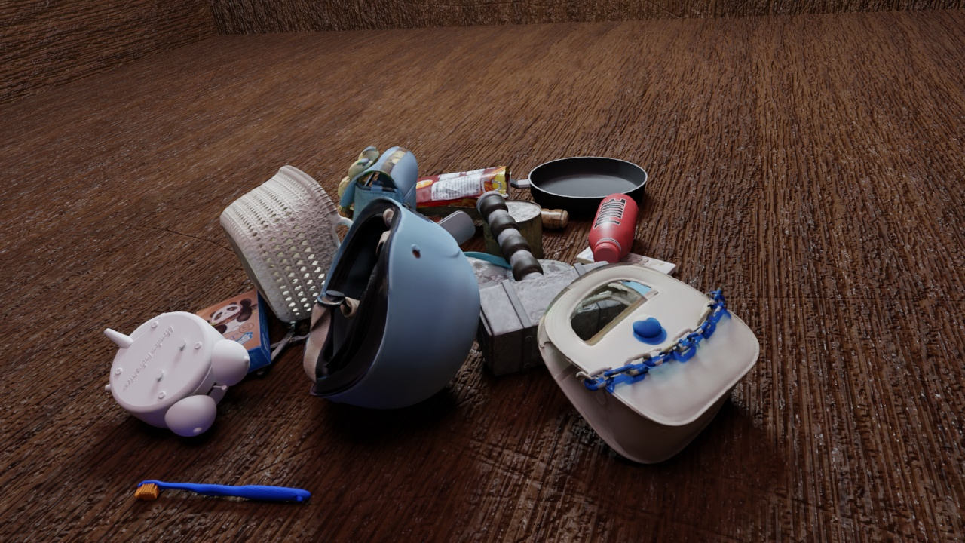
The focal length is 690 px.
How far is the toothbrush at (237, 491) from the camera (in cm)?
67.2
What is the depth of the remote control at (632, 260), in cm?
99.9
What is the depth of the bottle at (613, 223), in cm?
100.2
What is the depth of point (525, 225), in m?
1.009
